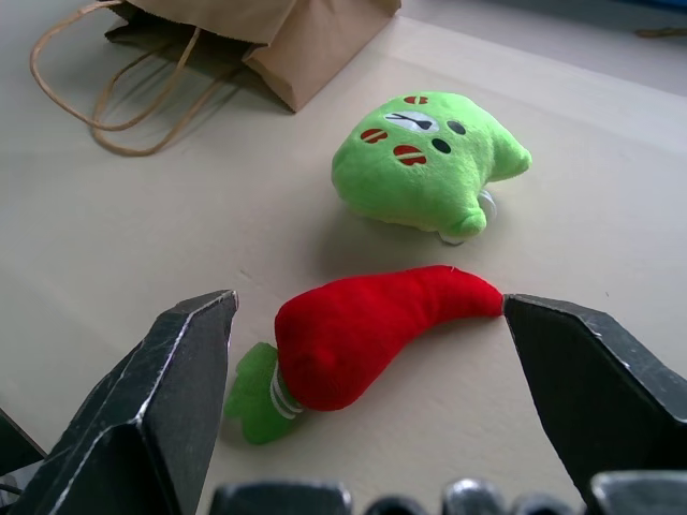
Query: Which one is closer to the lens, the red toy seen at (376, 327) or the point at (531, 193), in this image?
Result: the red toy seen at (376, 327)
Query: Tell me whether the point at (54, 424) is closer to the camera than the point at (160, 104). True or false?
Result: true
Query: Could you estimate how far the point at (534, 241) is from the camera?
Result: 217mm
